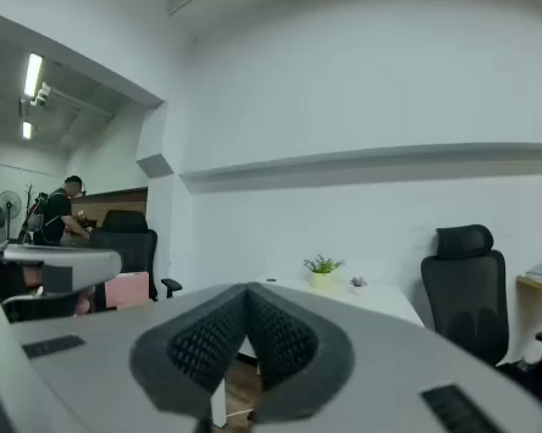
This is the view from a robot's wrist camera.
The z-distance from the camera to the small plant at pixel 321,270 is 40.5in.
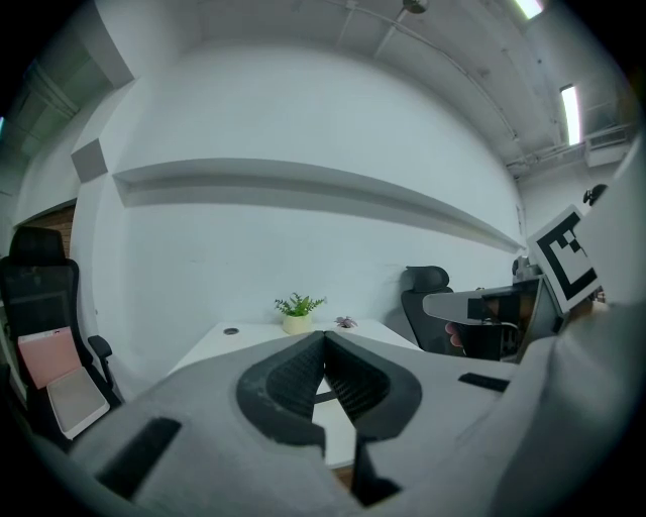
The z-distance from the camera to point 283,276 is 28.1in.
